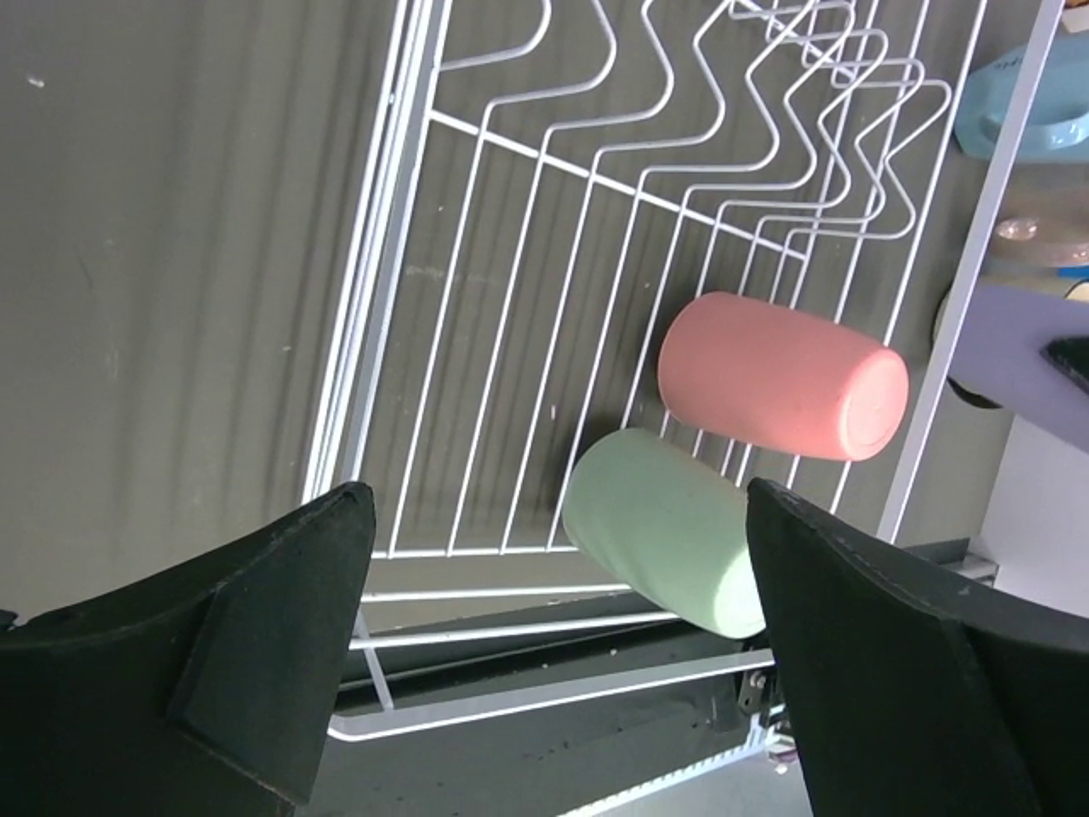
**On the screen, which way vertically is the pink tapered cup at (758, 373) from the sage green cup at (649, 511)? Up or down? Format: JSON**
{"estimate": "up"}

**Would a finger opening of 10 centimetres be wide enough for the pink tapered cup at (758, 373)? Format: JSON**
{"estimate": true}

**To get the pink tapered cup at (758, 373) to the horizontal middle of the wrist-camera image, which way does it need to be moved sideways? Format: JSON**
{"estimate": "left"}

